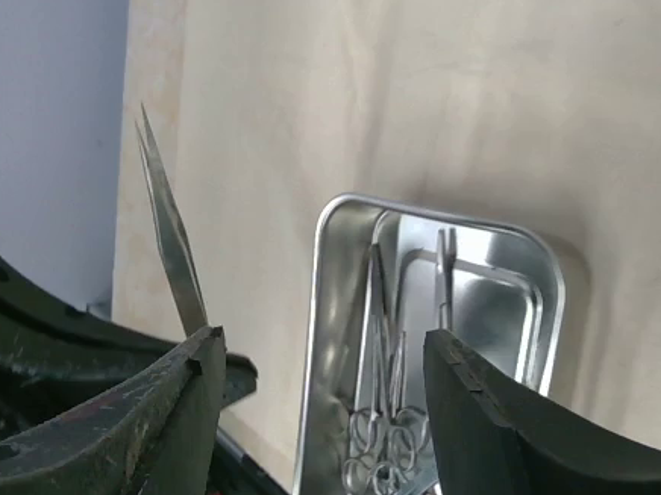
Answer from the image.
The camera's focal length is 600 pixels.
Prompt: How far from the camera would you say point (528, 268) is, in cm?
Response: about 30.3 centimetres

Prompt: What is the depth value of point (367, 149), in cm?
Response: about 38.2 centimetres

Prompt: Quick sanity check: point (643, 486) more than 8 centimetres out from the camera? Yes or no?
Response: no

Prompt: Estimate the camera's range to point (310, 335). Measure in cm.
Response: about 37.1 centimetres

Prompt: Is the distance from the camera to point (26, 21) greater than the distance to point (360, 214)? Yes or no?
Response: yes

